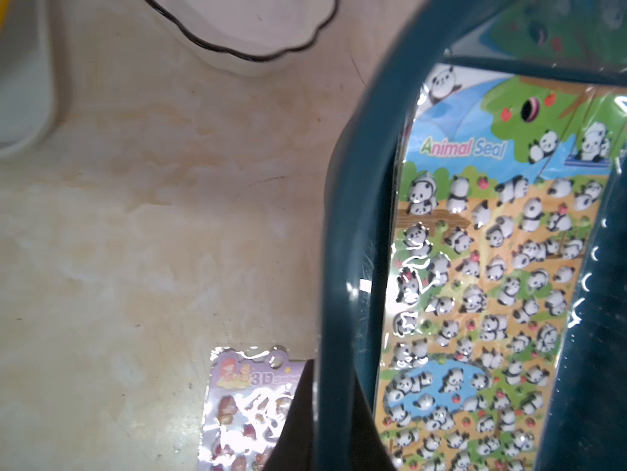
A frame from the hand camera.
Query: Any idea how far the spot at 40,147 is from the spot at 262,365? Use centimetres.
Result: About 19.8 cm apart.
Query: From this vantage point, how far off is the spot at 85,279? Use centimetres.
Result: 17.4 cm from the camera.
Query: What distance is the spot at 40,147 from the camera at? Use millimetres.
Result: It's about 167 mm away.
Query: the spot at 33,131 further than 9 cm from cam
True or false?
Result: true
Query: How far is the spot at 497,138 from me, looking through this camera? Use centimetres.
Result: Depth: 8.8 cm.
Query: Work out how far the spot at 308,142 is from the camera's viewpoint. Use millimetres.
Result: Looks like 220 mm.
